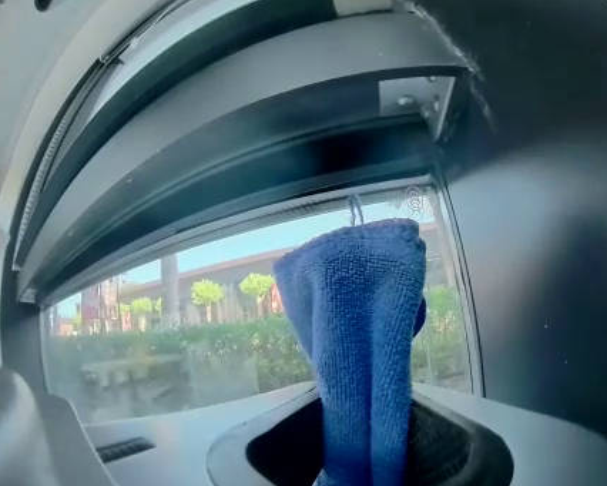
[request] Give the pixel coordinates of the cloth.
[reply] x=362, y=361
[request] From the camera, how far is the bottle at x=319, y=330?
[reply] Not in frame
